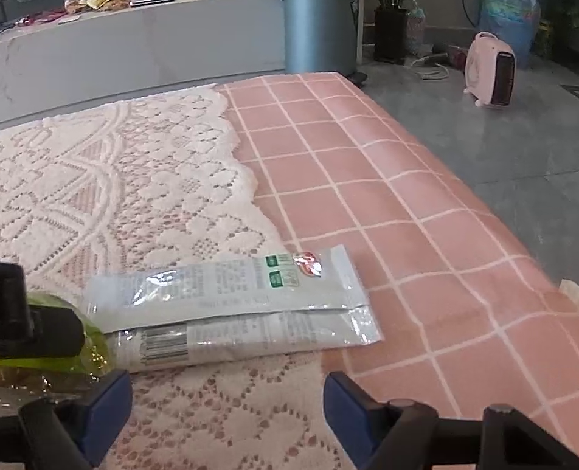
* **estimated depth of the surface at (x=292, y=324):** 8 in
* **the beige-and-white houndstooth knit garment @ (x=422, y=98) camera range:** Beige-and-white houndstooth knit garment not visible
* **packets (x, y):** (x=230, y=309)
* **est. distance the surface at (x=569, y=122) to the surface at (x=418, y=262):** 62 in
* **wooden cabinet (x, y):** Wooden cabinet not visible
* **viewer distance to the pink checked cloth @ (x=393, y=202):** 11 in
